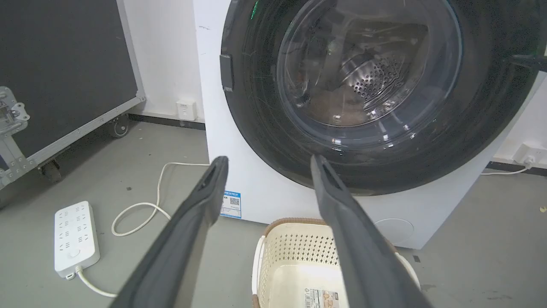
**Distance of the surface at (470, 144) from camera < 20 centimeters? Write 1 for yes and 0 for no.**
0

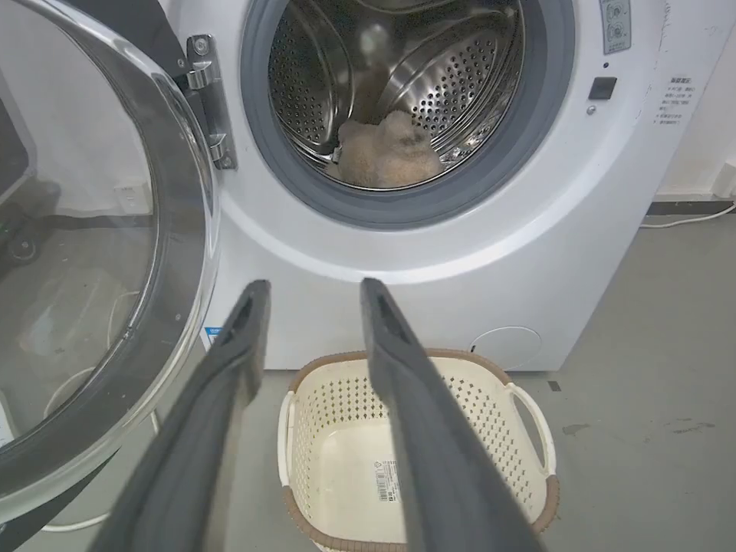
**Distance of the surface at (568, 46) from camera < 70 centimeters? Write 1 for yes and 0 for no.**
1

